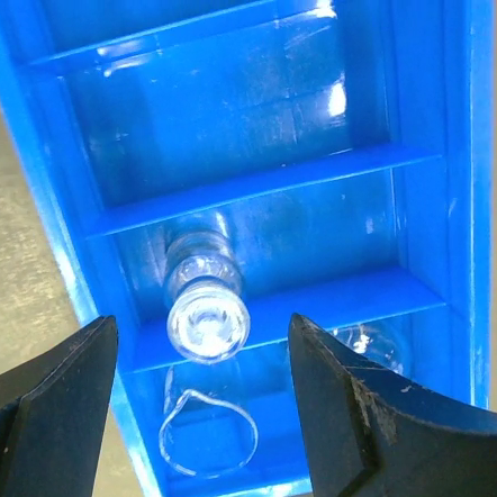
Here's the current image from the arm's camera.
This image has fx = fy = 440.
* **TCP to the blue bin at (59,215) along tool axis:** 2.3 inches
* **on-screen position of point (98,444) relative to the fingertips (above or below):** below
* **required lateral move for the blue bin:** left
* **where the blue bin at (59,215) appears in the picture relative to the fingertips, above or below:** above
